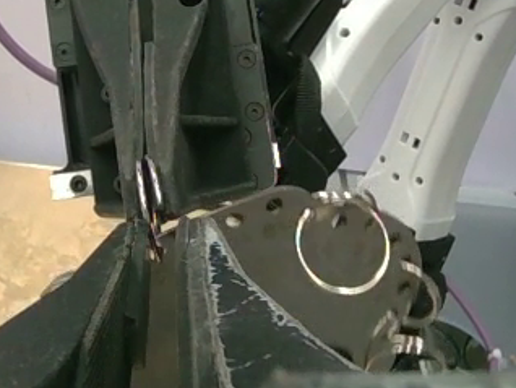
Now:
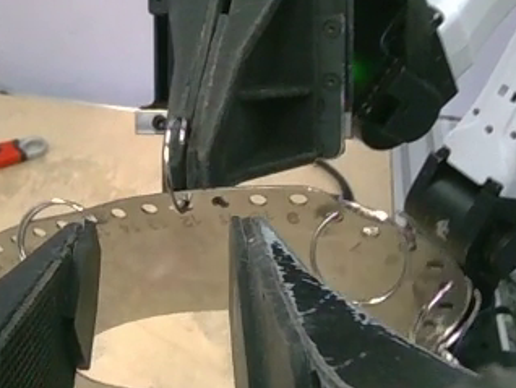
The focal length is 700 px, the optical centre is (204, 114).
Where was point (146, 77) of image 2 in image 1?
[58, 138]
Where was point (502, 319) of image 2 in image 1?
[424, 364]
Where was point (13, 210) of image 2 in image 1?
out of view
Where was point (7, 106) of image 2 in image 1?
out of view
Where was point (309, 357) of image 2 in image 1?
on the gripper
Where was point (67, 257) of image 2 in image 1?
on the gripper
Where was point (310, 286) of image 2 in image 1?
on the gripper
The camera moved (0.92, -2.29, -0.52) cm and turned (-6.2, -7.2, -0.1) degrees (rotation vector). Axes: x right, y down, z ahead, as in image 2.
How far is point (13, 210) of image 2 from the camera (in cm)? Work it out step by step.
Same point in image 1: out of view, so can't triangulate
Depth by eye ~ 70.6 cm
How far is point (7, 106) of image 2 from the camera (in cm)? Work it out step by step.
Same point in image 1: out of view, so can't triangulate
Depth by eye ~ 86.5 cm
